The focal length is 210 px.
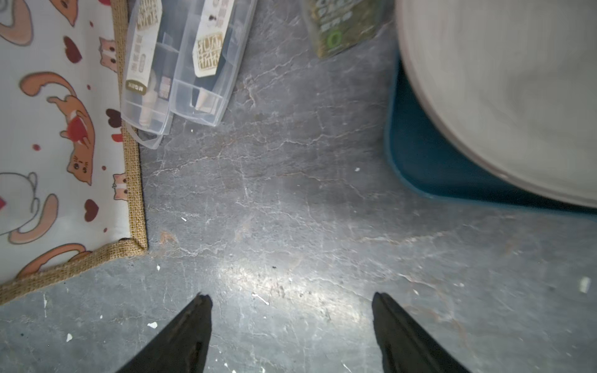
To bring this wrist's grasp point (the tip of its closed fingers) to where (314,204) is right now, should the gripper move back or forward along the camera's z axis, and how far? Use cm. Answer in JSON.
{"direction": "forward", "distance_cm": 6.1}

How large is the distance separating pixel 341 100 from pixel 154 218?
0.612ft

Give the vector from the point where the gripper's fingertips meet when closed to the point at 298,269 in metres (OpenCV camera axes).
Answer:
(0.005, 0.010, 0.067)

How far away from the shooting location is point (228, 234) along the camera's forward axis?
0.571 ft

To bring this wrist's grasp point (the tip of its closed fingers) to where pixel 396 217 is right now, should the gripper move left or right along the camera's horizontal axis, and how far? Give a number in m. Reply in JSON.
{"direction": "right", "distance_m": 0.071}

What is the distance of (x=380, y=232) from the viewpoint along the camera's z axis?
0.147 meters

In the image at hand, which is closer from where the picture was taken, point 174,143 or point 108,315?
point 174,143

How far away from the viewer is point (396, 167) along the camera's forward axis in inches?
5.08

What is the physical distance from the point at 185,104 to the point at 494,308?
25.1 cm

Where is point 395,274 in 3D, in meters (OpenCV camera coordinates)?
(0.072, 0.058, 0.146)

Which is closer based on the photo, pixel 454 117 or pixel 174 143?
pixel 454 117

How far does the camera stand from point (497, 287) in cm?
13.3

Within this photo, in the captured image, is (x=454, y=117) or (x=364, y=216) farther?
(x=364, y=216)

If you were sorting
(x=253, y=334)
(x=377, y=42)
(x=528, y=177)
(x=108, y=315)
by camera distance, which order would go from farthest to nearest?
(x=108, y=315) > (x=253, y=334) > (x=377, y=42) > (x=528, y=177)

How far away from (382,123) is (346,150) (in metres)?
0.028

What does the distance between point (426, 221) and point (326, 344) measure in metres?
0.113

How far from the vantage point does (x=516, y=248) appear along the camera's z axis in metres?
0.129

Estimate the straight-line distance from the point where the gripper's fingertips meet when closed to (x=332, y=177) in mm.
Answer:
85

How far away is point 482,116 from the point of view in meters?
0.114

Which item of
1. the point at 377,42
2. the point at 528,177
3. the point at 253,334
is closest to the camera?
the point at 528,177

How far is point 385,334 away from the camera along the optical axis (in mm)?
85

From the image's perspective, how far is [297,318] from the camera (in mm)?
165

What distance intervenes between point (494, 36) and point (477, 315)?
157mm

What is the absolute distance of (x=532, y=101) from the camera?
112 millimetres

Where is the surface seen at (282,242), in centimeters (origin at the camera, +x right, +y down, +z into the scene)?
(-0.8, 4.1, 16.4)

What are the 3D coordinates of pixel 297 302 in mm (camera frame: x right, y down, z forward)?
(4, 86, 165)

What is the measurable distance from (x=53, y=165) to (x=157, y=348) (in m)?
0.145
